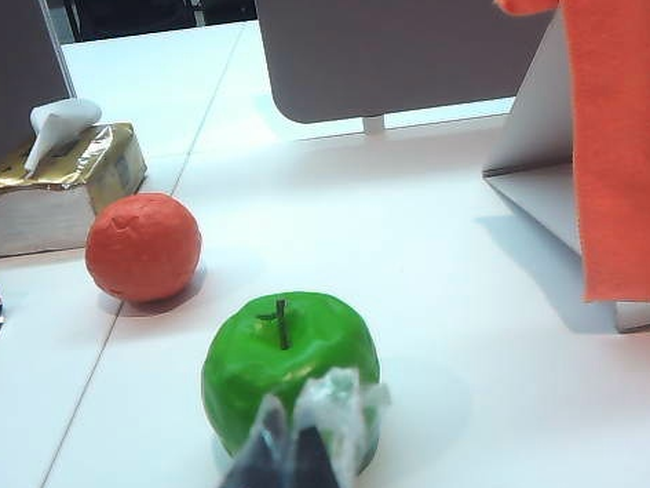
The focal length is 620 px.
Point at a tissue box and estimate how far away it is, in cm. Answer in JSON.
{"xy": [53, 192], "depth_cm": 48.6}
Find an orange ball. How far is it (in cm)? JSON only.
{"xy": [142, 247], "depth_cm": 38.9}
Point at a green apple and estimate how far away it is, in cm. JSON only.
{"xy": [289, 371], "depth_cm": 25.4}
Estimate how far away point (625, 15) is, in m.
0.30
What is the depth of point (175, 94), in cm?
88.7
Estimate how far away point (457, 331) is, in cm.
36.3
